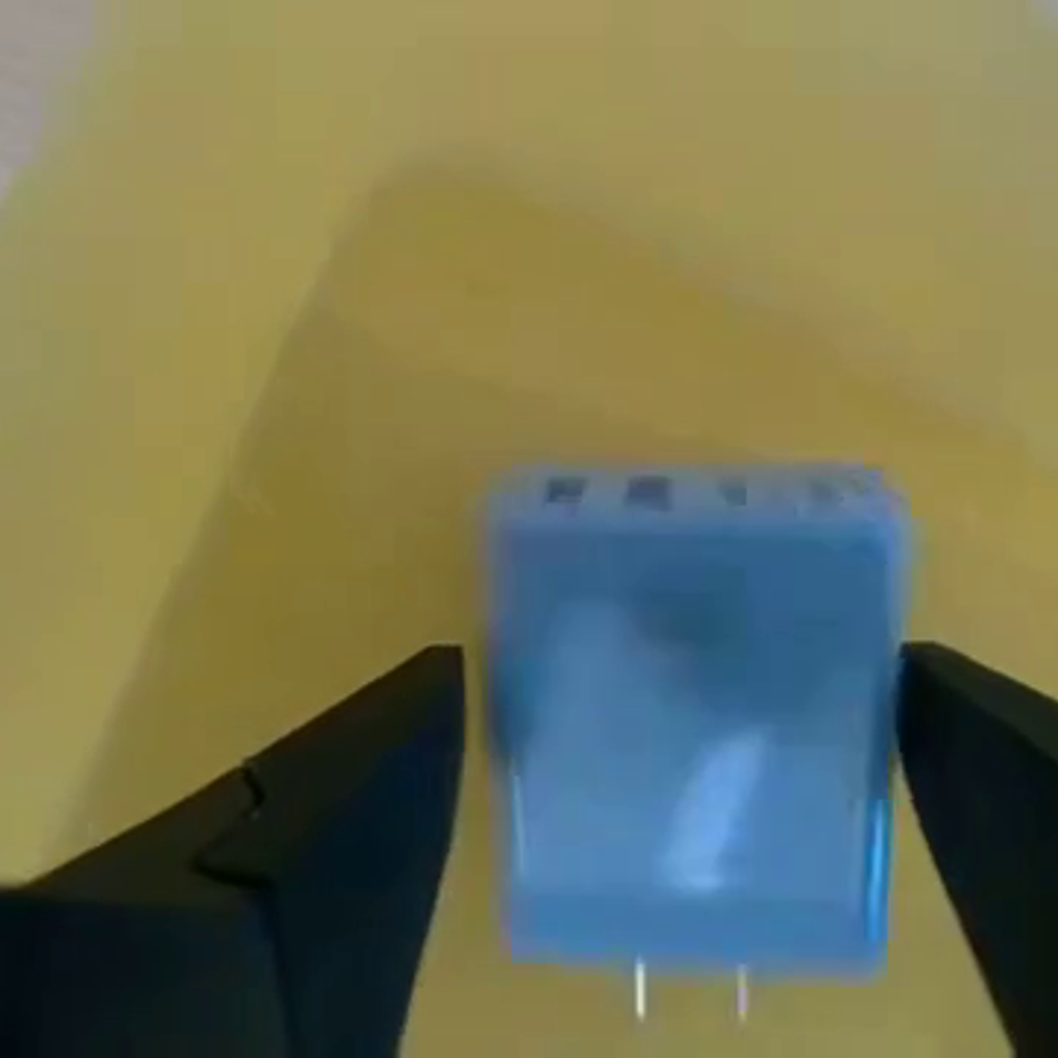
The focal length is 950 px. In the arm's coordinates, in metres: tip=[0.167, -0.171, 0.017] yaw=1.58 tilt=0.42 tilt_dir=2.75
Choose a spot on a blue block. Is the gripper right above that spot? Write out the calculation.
Blue block: pixel (689, 715)
Where the gripper would land: (698, 691)
Offset right in the image ≈ -0.005 m
Offset up in the image ≈ -0.001 m
Image right, in the arm's axes = (cos(yaw), sin(yaw)) = (cos(1.58), sin(1.58)) = (-0.009, 1.000)
Image up, in the arm's axes = (-sin(yaw), cos(yaw)) = (-1.000, -0.009)
Move = offset right * image right + offset up * image up = -0.005 * (-0.009, 1.000) + (-0.001) * (-1.000, -0.009) = (0.001, -0.005) m
Target = tip + move = (0.167, -0.171) + (0.001, -0.005) = (0.168, -0.176) m
Length of the move = sqrt(0.001^2 + (-0.005)^2) = 0.005 m
Lined up (within 0.02 m)? 0.005 < 0.02, so yes
